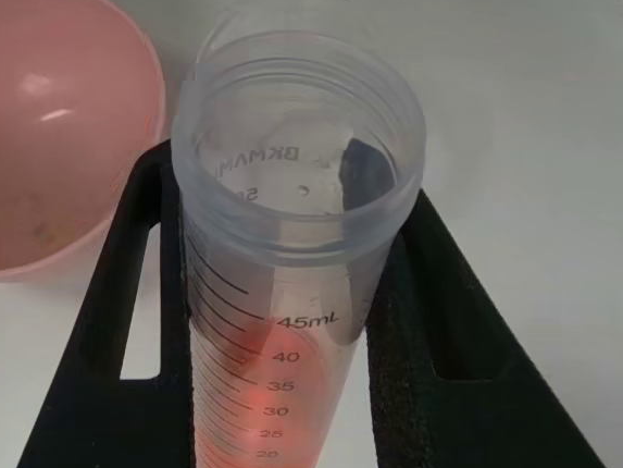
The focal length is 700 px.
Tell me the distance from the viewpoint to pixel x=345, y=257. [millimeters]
97 mm
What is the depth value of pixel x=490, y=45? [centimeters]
38.7 cm
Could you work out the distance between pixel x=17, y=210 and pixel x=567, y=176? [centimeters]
28.0 cm
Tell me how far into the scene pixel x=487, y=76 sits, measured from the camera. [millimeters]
382 mm
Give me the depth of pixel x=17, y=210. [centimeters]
35.4 cm
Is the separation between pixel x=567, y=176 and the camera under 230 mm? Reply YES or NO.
NO
